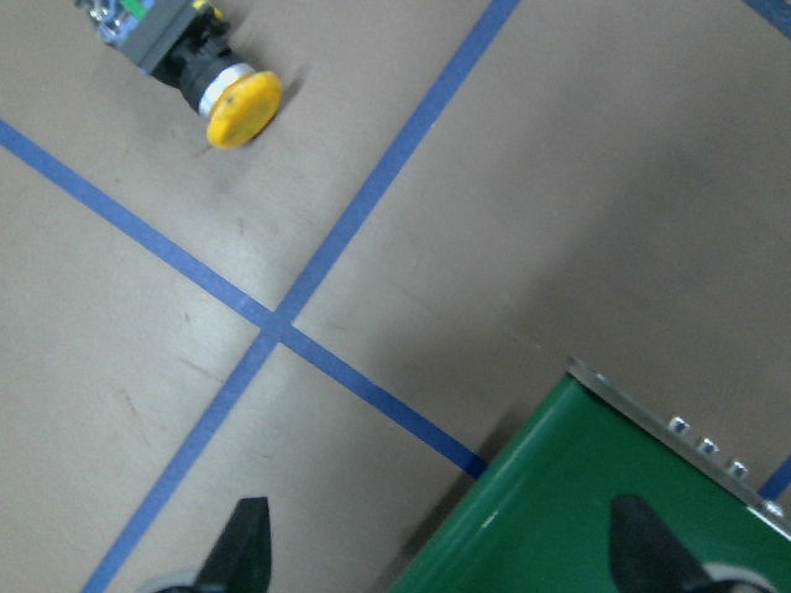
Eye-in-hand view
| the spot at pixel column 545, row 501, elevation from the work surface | 68 mm |
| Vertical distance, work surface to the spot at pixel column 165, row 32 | 29 mm |
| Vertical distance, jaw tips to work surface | 113 mm |
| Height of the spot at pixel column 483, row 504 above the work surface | 65 mm |
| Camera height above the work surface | 262 mm |
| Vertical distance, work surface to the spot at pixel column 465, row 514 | 63 mm |
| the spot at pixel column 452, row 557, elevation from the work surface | 67 mm |
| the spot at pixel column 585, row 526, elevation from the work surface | 69 mm |
